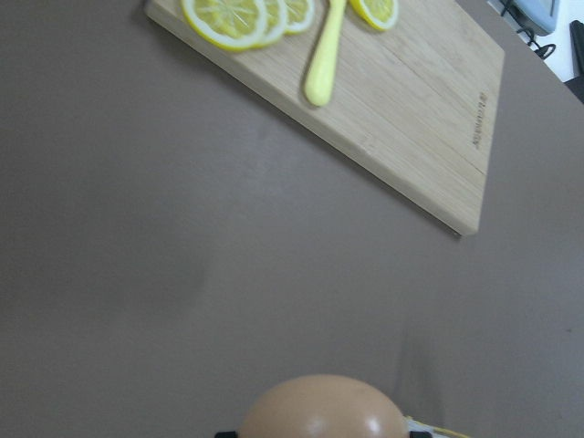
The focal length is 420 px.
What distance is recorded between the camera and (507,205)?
0.457 metres

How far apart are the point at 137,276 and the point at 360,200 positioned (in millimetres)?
183

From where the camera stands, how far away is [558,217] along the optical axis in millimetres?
513

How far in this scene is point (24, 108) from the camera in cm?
22.7

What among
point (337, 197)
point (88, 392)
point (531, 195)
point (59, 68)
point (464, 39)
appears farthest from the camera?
point (531, 195)

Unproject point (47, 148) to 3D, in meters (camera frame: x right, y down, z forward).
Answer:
(-0.132, -0.040, 0.230)

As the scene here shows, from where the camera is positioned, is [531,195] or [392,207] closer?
[392,207]

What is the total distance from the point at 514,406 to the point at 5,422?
404 millimetres

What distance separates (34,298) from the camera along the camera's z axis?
212 millimetres

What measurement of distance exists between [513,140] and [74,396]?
0.494 metres

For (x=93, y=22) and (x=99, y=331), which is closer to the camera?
(x=99, y=331)

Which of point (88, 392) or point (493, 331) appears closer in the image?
point (88, 392)

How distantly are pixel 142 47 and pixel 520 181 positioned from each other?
41.8 cm

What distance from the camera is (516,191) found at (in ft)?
1.553

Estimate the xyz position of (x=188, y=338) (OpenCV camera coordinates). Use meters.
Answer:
(-0.061, 0.068, 0.249)

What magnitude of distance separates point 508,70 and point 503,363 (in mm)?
346

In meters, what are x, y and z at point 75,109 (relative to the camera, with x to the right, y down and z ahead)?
(-0.123, -0.064, 0.241)

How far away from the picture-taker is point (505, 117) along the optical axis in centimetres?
49.1

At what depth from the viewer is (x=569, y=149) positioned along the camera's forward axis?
564 mm

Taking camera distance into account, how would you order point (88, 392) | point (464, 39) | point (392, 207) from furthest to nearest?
1. point (464, 39)
2. point (392, 207)
3. point (88, 392)

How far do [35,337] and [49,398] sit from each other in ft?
0.101

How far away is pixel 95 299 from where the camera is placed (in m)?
0.227

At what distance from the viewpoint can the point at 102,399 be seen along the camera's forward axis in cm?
22.0
